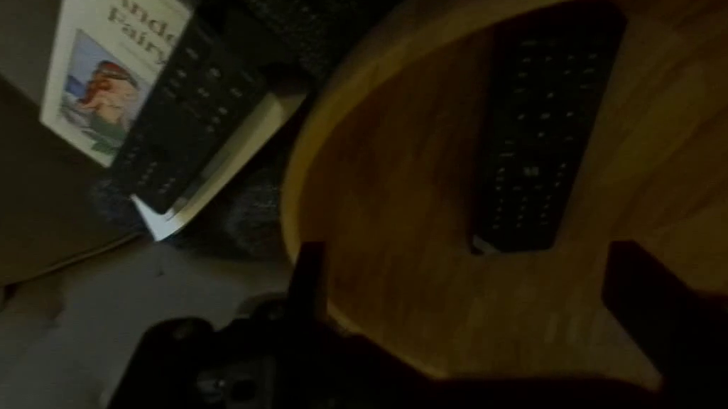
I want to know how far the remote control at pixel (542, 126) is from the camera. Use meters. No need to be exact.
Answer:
About 0.26m
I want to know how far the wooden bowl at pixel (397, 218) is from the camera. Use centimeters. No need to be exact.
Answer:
About 31cm
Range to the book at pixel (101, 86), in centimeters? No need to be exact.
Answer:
About 30cm
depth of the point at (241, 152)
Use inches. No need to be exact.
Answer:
About 11in
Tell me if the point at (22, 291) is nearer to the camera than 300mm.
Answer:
No
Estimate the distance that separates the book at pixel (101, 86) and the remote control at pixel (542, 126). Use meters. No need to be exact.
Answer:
About 0.25m
